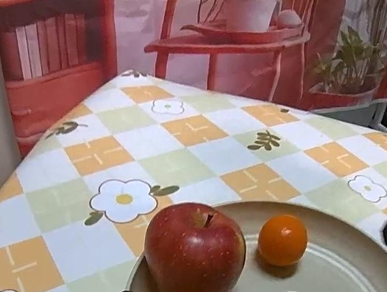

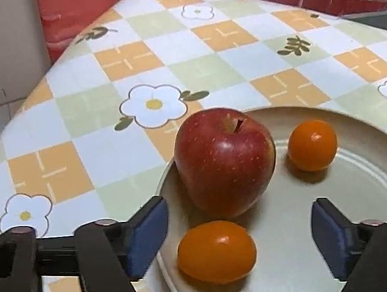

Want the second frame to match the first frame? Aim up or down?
Up.
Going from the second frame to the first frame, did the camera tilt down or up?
Up.
